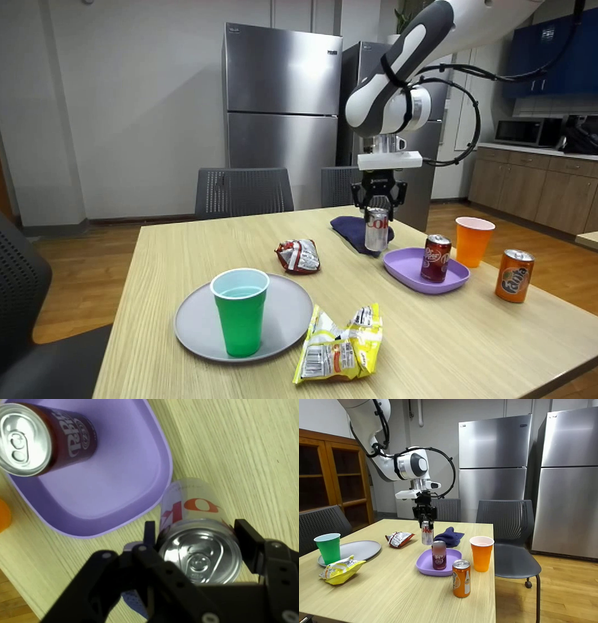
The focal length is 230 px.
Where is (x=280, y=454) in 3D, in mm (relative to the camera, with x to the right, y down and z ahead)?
(148, -64, 255)

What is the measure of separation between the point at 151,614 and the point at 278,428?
0.795 feet

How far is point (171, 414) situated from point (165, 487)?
81 millimetres

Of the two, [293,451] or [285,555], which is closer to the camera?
[285,555]

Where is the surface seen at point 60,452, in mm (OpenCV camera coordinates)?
(-72, -47, 185)

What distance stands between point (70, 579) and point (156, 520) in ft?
0.531

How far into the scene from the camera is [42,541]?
0.329 m

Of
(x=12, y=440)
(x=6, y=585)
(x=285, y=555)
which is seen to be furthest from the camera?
(x=6, y=585)

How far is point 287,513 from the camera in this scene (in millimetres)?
275

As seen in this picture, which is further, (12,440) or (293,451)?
(293,451)

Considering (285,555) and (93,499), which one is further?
(93,499)

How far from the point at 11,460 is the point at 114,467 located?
0.122 metres

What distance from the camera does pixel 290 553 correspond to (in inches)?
4.74

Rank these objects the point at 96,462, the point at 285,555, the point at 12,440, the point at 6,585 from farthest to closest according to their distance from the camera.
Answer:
1. the point at 6,585
2. the point at 96,462
3. the point at 12,440
4. the point at 285,555

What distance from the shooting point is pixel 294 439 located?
0.816 ft

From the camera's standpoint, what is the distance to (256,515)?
28.1 cm

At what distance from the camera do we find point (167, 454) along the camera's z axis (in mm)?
247

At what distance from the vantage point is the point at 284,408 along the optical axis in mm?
241

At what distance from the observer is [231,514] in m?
0.284

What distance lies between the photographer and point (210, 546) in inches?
5.74

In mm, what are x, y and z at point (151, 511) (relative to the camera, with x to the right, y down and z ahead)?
(3, 1, 295)

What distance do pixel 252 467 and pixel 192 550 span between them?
6.54 inches

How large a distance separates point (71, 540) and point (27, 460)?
16.7 cm
